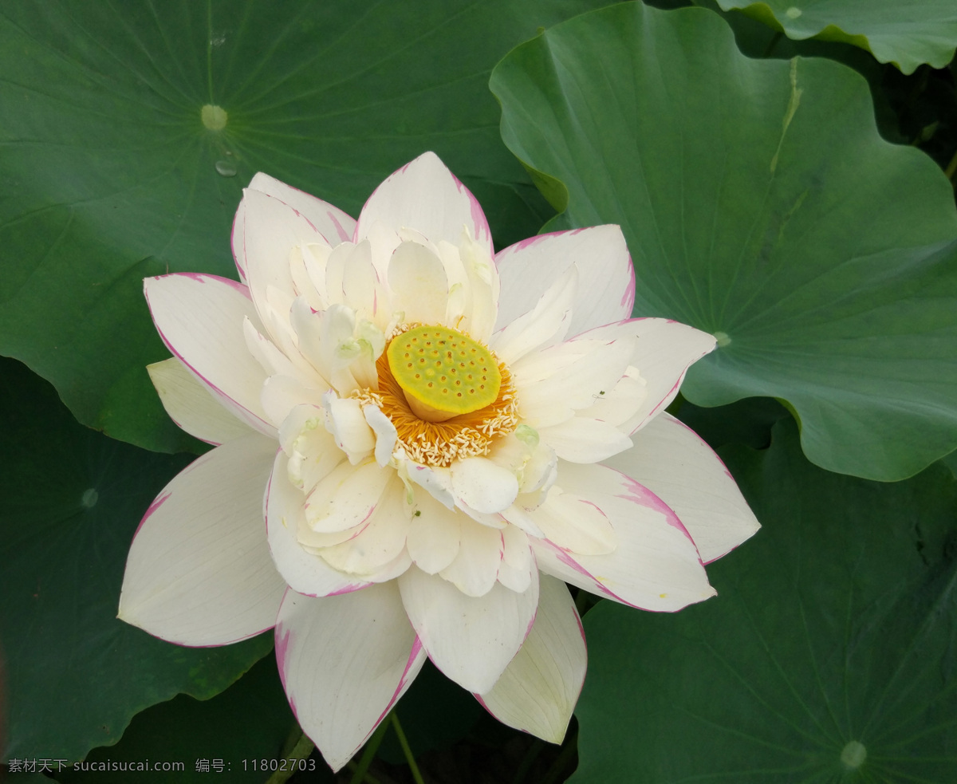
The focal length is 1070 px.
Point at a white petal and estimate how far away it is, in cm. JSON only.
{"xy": [206, 553], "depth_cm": 32.4}
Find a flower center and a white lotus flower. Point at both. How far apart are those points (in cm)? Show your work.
Flower center: at (453, 425), depth ~ 34.0 cm
White lotus flower: at (421, 455), depth ~ 32.8 cm
Offset in the image plane ~ 1.3 cm
Depth offset = 34.0 - 32.8 = 1.2 cm
Straight-line distance = sqrt(offset in the image plane**2 + depth offset**2) = sqrt(1.3**2 + 1.2**2) = 1.8 cm
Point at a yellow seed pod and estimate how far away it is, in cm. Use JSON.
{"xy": [443, 372], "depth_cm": 32.9}
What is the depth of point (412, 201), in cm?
36.8
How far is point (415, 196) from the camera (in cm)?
36.8
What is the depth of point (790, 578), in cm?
43.9
